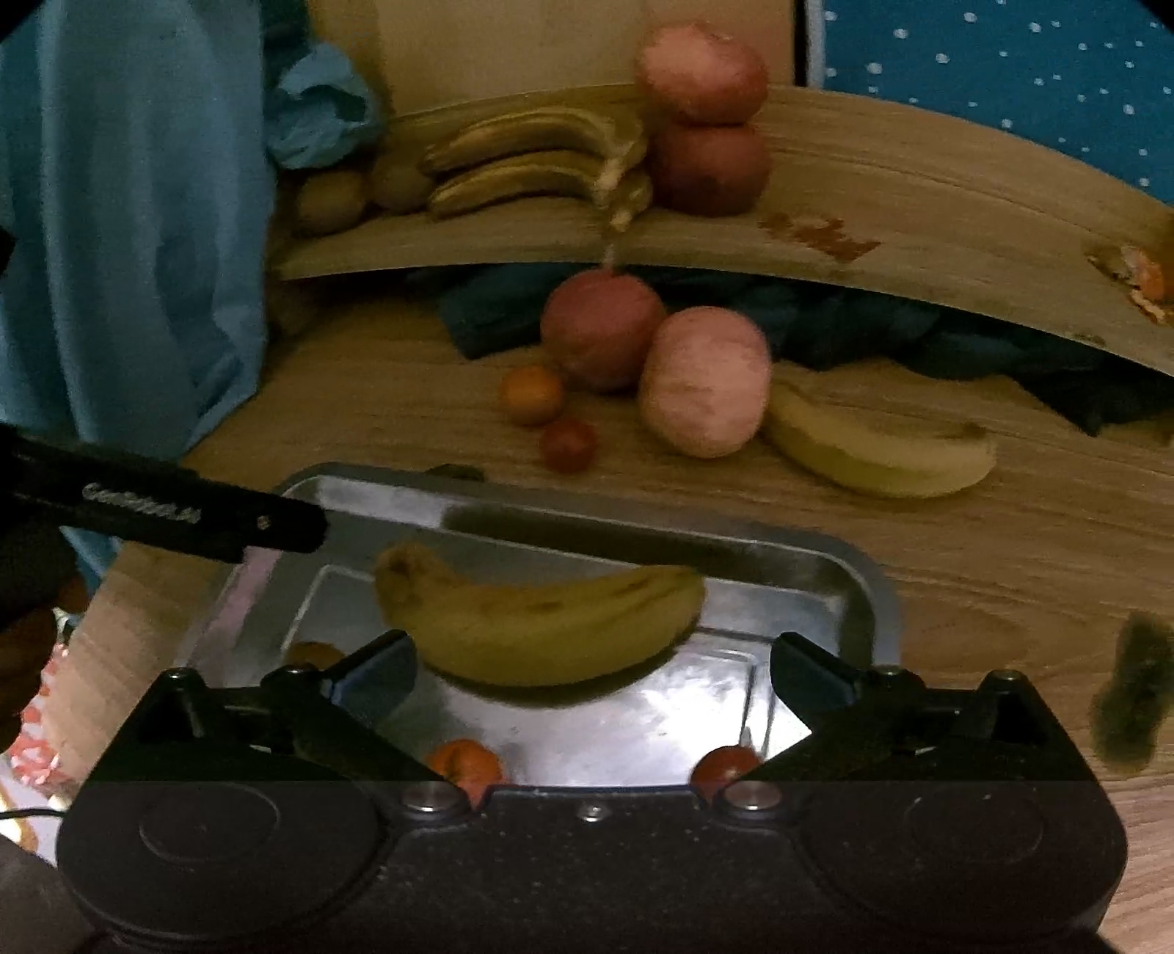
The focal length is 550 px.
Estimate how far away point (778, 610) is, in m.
0.199
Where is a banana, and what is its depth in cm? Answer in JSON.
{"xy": [577, 630], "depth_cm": 17.4}
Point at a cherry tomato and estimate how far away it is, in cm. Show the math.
Location: (569, 445)
Opposite edges: (540, 439), (595, 453)
Apparent size = √((595 - 540)² + (453 - 439)²) = 57 px
Actual size ≈ 2.6 cm
Distance from the camera = focal length · actual size / apparent size = 550 · 2.6 / 57 = 25.1 cm
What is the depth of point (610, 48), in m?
0.255
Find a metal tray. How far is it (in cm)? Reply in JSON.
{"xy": [642, 726], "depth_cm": 18.1}
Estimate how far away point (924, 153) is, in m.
0.236
